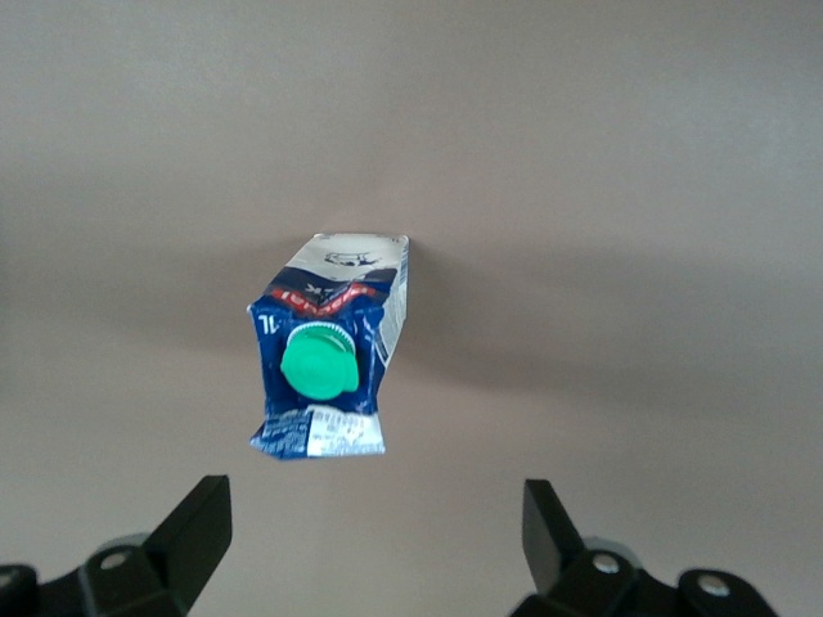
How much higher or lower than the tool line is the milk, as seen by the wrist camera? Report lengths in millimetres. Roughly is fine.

29mm up

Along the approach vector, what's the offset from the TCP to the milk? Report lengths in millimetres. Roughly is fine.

57mm

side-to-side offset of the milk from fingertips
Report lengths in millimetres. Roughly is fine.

25mm to the left

